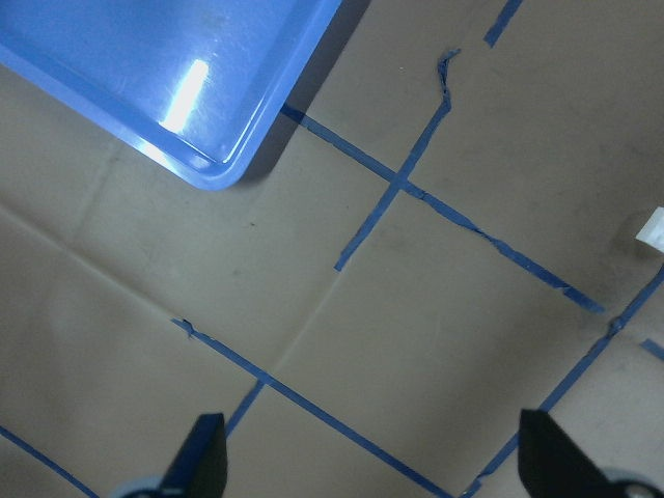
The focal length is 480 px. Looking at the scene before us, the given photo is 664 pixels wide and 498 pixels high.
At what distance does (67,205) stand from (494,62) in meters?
0.427

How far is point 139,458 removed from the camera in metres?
0.538

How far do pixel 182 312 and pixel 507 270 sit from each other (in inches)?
12.63

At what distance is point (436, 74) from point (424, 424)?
33.1cm

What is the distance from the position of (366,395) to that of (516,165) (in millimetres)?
260

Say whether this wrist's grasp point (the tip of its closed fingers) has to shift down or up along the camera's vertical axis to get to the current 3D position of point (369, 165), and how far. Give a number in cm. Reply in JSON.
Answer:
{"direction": "up", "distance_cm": 13.3}

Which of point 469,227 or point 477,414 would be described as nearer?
point 469,227

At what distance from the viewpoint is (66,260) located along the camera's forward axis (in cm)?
50.1

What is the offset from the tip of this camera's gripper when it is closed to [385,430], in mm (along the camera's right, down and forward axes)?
(40, 125, 327)

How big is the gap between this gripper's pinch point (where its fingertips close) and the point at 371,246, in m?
0.297

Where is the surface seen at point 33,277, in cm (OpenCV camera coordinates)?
(-31.9, 3.0, 51.1)

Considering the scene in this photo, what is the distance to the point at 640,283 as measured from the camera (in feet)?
1.388

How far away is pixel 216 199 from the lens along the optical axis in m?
0.463

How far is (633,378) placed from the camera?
0.441 meters

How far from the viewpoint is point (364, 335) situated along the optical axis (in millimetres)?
469

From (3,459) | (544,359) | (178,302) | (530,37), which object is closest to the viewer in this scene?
(530,37)

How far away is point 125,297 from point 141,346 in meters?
0.055

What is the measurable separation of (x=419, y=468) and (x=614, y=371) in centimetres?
20.9

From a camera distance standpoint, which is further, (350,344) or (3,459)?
(3,459)

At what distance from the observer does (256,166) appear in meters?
0.450

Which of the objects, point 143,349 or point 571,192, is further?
point 143,349

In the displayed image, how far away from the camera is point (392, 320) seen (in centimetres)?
46.2

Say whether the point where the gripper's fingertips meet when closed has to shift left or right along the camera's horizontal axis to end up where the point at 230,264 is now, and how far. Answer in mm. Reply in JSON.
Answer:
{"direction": "left", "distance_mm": 113}

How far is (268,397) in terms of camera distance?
499 millimetres

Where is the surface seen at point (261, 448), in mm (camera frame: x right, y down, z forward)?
(-77, 212, 512)

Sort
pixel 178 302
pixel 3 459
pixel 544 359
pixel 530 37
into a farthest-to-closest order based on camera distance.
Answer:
1. pixel 3 459
2. pixel 178 302
3. pixel 544 359
4. pixel 530 37

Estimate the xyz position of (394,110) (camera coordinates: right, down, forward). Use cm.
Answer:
(5.3, -12.1, 42.2)
